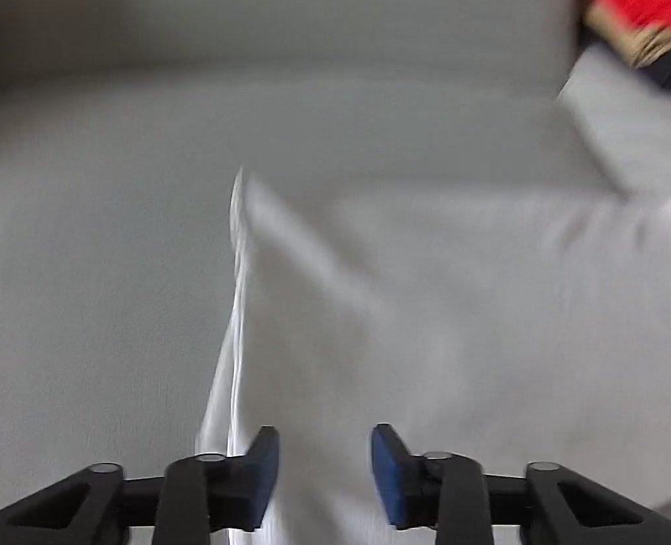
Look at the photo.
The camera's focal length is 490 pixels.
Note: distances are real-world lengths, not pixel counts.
> I'm wondering how far the point at (125, 79) is from the point at (179, 362).
17.4 inches
> Depth estimate for the point at (125, 79), please.
20.7 inches
> Please identify which of the point at (77, 5) and the point at (168, 223) is nearest the camera.
The point at (168, 223)
